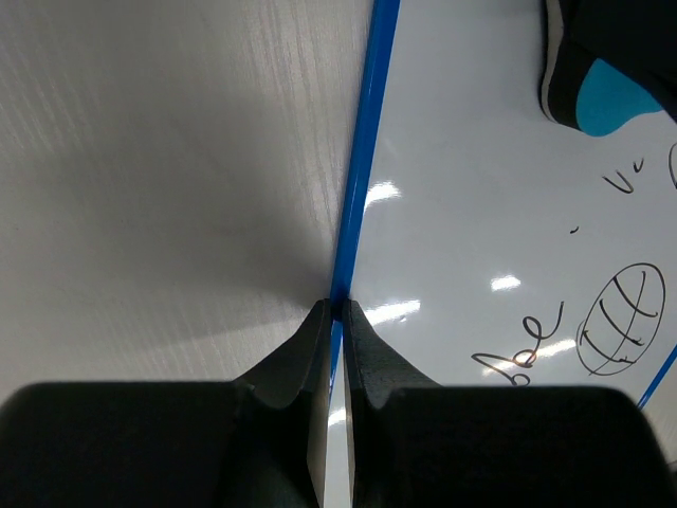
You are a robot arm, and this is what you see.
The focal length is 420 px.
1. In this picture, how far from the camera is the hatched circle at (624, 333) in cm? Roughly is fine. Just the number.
20
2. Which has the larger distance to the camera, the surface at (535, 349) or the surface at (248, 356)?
surface at (535, 349)
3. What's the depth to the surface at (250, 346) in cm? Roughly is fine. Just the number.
15
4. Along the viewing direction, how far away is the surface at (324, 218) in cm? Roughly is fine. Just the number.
13
